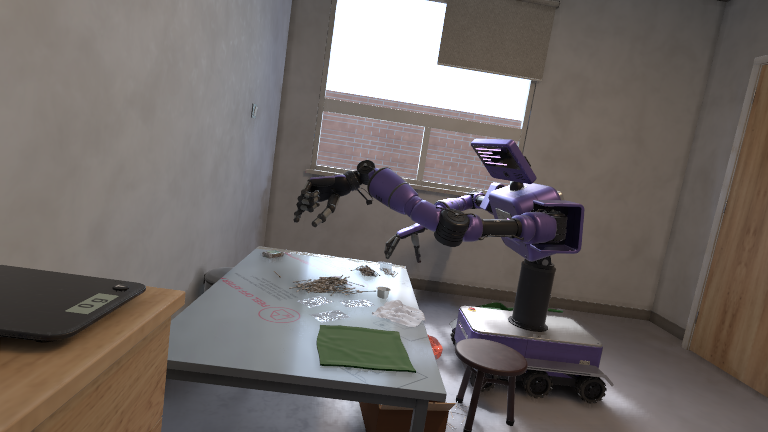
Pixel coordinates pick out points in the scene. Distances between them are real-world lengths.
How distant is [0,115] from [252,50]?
1772 millimetres

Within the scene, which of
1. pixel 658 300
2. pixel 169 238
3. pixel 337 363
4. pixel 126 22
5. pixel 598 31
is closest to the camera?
pixel 337 363

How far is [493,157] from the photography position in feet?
7.169

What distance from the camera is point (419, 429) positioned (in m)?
0.901

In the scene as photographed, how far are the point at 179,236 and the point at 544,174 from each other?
2.781 m

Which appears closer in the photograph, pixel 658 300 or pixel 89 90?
pixel 89 90

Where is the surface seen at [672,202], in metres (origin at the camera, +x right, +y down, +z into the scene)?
(2.372, -0.111, 3.622)

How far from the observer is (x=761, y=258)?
8.845 feet

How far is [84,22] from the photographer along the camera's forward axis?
1070 millimetres

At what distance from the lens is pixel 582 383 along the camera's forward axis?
2139 millimetres

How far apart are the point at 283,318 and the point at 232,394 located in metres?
0.890

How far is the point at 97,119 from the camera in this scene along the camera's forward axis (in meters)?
1.175

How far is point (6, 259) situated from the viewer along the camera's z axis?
93.4cm

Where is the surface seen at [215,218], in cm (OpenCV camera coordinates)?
(-86.4, 1.3, 225.8)

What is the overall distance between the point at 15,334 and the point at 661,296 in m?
4.225

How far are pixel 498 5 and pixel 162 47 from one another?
2.669 metres

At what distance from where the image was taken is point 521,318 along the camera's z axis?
228.5 centimetres

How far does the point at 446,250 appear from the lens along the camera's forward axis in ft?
11.854

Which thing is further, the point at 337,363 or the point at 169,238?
the point at 169,238

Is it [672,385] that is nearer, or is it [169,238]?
[169,238]

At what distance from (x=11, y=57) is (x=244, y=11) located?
155.4cm

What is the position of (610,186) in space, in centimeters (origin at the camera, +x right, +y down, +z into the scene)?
(184.3, -24.0, 358.5)

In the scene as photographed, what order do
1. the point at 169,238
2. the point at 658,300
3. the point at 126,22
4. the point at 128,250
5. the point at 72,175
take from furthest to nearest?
1. the point at 658,300
2. the point at 169,238
3. the point at 128,250
4. the point at 126,22
5. the point at 72,175
